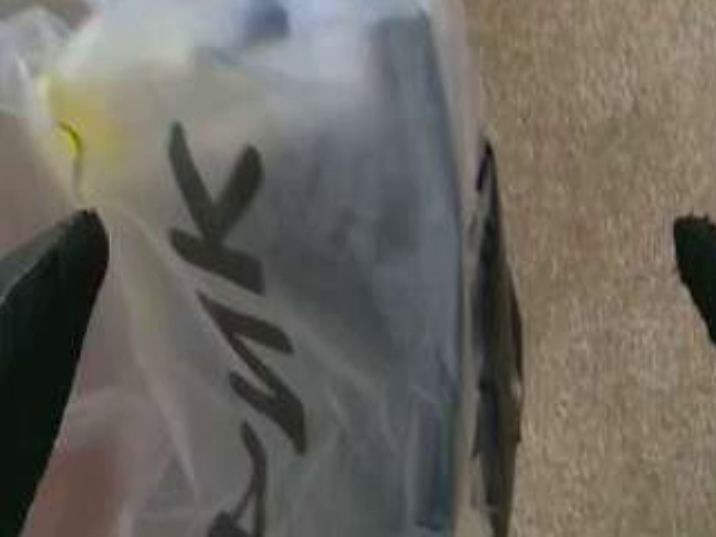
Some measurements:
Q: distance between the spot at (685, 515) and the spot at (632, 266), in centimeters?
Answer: The distance separating the spot at (685, 515) and the spot at (632, 266) is roughly 8.7 centimeters.
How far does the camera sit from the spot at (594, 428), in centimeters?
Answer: The range from the camera to the spot at (594, 428) is 34.7 centimeters.
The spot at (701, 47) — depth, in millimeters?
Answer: The distance from the camera to the spot at (701, 47) is 359 millimeters.
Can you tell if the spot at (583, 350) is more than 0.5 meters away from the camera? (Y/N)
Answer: N
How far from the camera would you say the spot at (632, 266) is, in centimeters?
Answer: The camera is separated from the spot at (632, 266) by 35.5 centimeters.
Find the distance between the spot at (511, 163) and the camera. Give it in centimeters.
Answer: The camera is separated from the spot at (511, 163) by 37.7 centimeters.
